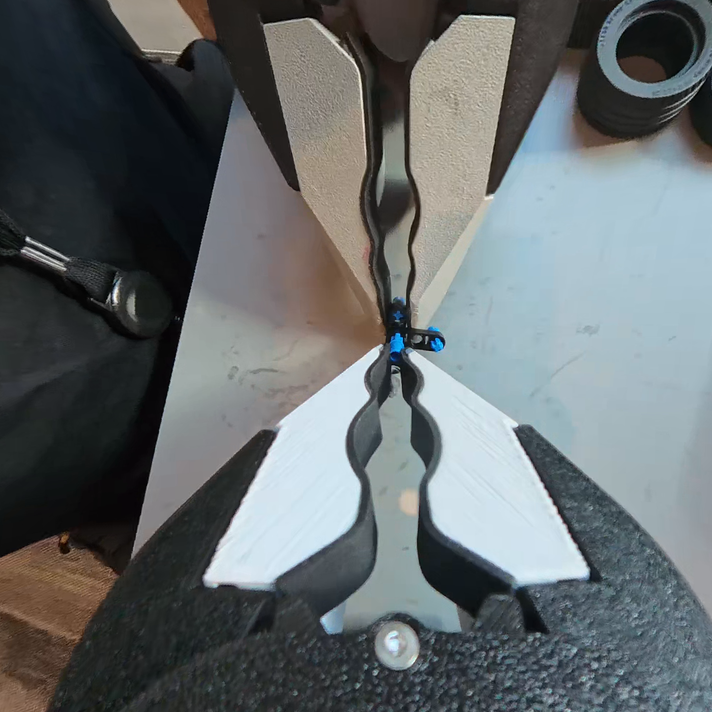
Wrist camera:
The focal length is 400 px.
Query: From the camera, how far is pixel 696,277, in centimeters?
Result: Its depth is about 15 cm.
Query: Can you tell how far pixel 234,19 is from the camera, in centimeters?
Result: Roughly 11 cm from the viewpoint.
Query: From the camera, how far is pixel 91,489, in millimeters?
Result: Roughly 239 mm.
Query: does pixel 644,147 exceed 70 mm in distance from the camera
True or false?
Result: true
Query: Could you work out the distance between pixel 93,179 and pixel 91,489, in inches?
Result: The distance is about 6 in.
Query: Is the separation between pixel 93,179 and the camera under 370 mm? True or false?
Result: true
